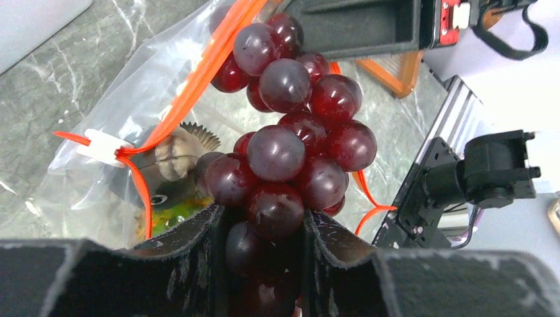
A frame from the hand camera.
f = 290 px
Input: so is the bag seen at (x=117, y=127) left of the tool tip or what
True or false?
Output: True
